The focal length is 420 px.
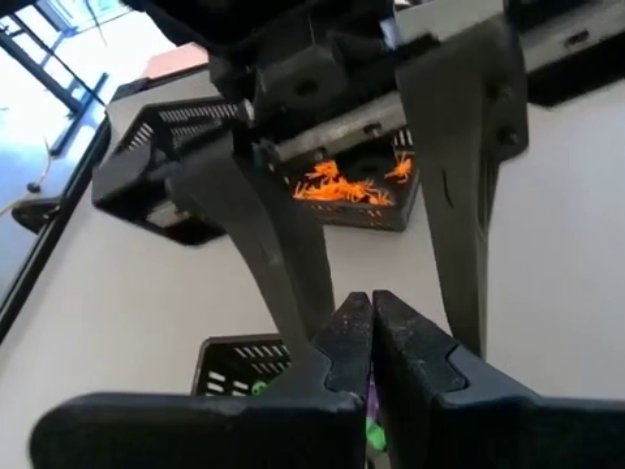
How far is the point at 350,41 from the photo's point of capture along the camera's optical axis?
4.74 inches

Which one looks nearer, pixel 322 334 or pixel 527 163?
pixel 322 334

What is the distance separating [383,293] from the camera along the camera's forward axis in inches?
4.01

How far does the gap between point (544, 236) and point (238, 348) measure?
0.720ft

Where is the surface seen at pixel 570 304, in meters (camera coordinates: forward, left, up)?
(0.258, -0.160, -0.043)

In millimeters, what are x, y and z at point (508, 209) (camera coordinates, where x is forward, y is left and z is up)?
(306, -143, 19)

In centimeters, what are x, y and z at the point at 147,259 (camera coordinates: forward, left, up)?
(42.8, 16.7, -2.6)

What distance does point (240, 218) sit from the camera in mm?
127

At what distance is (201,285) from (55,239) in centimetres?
25.0

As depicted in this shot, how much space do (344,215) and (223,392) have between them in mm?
159

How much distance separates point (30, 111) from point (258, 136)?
3.72 metres

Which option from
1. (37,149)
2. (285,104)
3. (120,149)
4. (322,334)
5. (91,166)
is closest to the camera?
(322,334)

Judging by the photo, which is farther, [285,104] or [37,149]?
[37,149]

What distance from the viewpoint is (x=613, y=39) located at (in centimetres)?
12.0

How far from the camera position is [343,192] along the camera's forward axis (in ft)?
1.18

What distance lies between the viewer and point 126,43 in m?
2.98

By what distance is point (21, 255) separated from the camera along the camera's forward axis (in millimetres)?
2152

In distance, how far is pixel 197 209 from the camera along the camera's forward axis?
0.13 meters

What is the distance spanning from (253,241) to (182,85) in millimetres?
512

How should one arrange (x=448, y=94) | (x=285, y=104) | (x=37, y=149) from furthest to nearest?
(x=37, y=149) → (x=285, y=104) → (x=448, y=94)

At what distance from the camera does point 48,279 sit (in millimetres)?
475

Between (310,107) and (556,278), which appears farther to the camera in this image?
(556,278)
